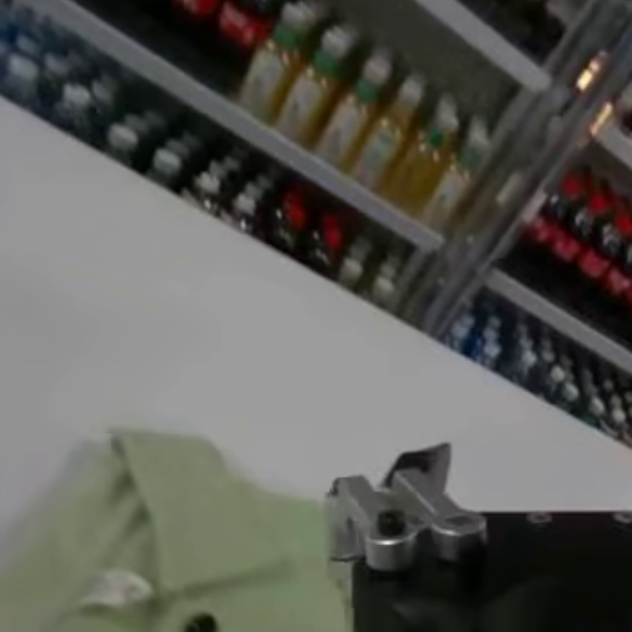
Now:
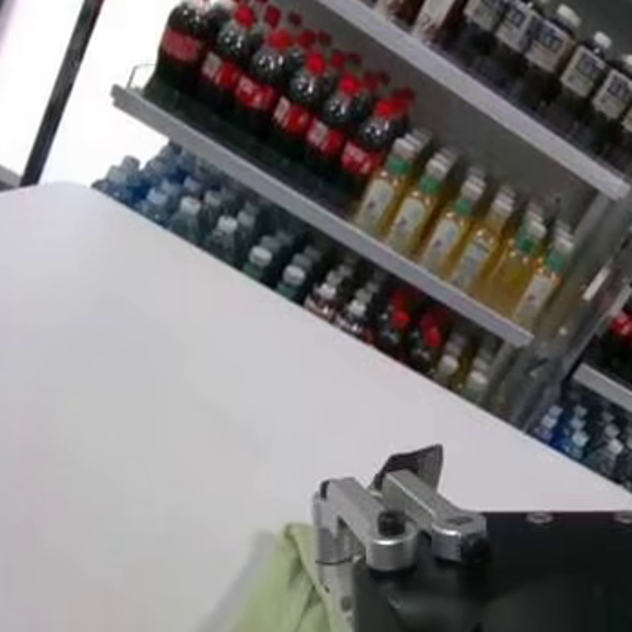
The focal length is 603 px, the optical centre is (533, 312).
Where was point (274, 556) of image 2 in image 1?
[94, 466]
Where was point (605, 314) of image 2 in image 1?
[519, 218]
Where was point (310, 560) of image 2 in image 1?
[146, 478]
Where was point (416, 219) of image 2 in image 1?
[310, 102]
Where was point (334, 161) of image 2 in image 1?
[209, 24]
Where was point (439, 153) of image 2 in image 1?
[338, 26]
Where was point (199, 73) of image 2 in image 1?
out of view
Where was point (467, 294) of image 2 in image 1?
[371, 191]
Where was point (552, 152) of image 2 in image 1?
[468, 32]
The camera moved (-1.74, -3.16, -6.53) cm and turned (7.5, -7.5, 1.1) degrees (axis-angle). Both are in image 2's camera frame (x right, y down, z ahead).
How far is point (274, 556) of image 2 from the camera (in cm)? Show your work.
Same point in image 1: (94, 466)
Lens distortion: too large to triangulate
Depth by eye ≈ 38.9 cm
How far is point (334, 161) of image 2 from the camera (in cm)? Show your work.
Same point in image 1: (209, 24)
Lens distortion: small
With the camera's turn undone = (209, 24) rotated by (-7.5, 7.5, -1.1) degrees = (313, 134)
Shift in y = 134 - 161 = -27 px
Pixels from centre = 134 - 312 = -178 px
Depth = (focal length * move down - pixels from centre * move ahead) / shift = (603 * (-3.16) - (-178) * (-6.53)) / (-27) = (-1905.48 - 1162.34) / (-27) = -3067.82 / (-27) = 113.6 cm
